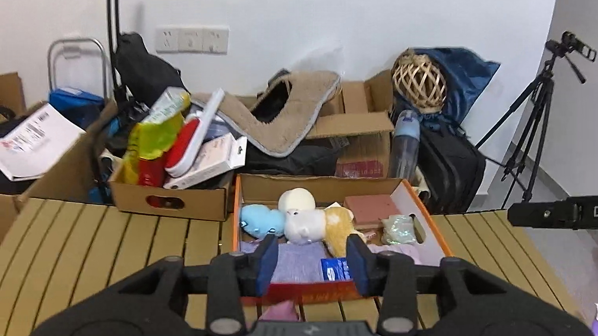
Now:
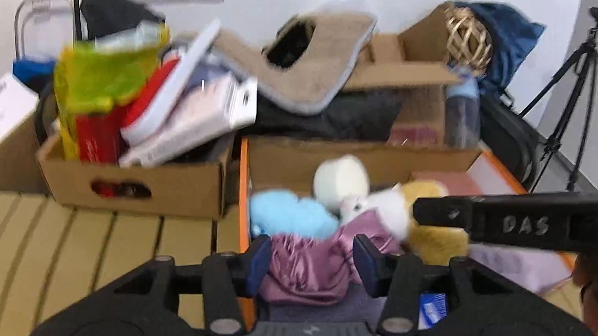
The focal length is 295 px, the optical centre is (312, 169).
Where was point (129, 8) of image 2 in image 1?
[153, 64]
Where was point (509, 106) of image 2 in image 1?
[463, 136]
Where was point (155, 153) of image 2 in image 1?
[187, 182]
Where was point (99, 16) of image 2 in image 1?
[129, 68]
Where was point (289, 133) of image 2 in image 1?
[266, 170]
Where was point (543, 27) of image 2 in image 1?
[498, 64]
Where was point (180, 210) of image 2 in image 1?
[200, 215]
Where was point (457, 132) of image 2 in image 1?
[397, 164]
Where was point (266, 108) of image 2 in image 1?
[253, 151]
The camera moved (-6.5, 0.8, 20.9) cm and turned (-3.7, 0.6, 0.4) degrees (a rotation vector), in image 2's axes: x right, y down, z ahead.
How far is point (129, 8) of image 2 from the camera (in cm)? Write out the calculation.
Match in image 1: (153, 64)
Lens distortion: too large to triangulate
Estimated depth ≈ 46.2 cm
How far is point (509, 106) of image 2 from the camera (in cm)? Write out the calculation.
Match in image 1: (463, 136)
Lens distortion: too large to triangulate
Estimated depth ≈ 68.6 cm
